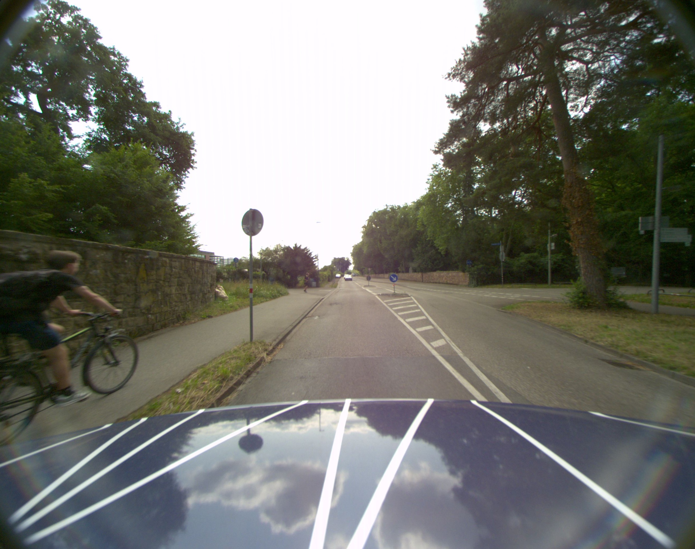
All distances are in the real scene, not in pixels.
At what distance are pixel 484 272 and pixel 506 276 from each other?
2.36 m

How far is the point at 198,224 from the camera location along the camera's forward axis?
17466 mm

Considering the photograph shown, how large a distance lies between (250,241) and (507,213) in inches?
678

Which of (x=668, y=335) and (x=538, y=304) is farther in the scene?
(x=538, y=304)

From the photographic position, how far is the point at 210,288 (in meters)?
9.97

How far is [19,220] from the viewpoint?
847cm

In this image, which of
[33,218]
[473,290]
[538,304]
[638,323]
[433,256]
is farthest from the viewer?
[433,256]

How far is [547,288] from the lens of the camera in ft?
69.1

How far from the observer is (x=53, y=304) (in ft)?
7.60

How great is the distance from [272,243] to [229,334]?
20.7 metres

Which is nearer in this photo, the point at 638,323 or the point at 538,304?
the point at 638,323

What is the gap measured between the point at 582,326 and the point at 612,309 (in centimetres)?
374

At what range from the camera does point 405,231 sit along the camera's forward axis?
47.9 m

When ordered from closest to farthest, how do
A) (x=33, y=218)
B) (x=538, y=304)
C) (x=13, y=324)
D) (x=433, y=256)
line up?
(x=13, y=324) → (x=33, y=218) → (x=538, y=304) → (x=433, y=256)

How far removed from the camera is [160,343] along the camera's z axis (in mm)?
5607

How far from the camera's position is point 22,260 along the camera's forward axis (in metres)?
3.48

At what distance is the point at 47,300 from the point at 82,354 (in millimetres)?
745

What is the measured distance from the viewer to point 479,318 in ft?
31.9

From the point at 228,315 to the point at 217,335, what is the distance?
3.01 meters

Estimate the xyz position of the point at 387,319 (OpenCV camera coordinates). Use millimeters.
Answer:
(1376, 1500, 8741)

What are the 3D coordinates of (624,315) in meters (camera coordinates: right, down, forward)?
(10.27, 1.44, 9.10)

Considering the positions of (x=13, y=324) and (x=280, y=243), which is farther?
(x=280, y=243)

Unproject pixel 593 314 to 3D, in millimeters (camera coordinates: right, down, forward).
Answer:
(9566, 1455, 9553)
